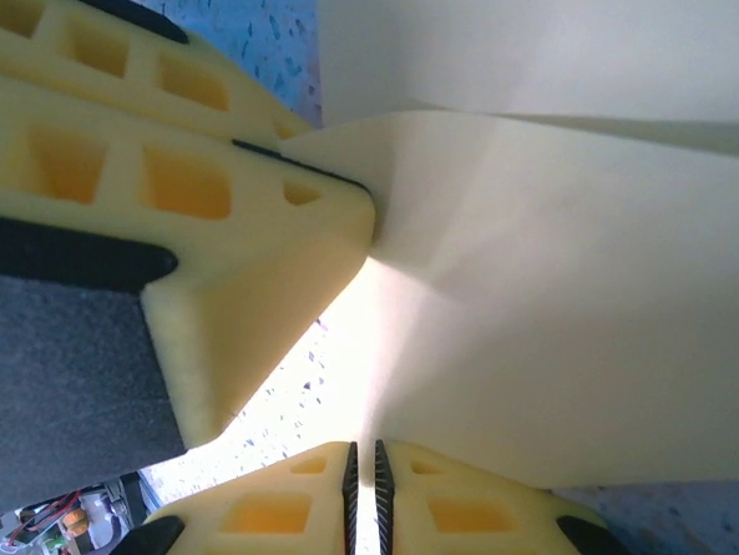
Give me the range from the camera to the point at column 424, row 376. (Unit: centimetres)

8.1 centimetres, roughly.

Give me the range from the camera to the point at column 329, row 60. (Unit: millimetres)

Roughly 75 millimetres.

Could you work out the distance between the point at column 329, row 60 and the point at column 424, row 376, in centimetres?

Straight line: 5.2 centimetres.

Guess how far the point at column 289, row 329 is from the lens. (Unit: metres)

Somewhere near 0.066 metres.

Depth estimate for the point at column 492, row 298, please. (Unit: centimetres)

Estimated at 6.6 centimetres.

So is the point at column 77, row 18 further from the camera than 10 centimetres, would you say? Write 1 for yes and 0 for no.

0

